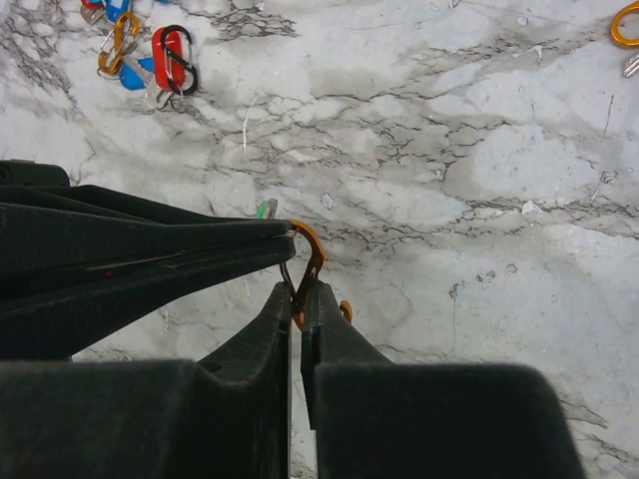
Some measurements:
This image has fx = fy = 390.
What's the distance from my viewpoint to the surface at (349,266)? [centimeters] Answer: Close to 26.3 centimeters.
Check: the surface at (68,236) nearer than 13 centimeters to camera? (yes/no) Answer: yes
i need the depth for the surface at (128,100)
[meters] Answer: 0.313 meters or so.
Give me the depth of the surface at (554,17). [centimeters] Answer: Maybe 22.2 centimeters.
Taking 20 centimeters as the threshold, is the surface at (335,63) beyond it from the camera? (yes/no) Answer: yes
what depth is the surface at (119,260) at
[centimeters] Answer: I'd estimate 9.8 centimeters.
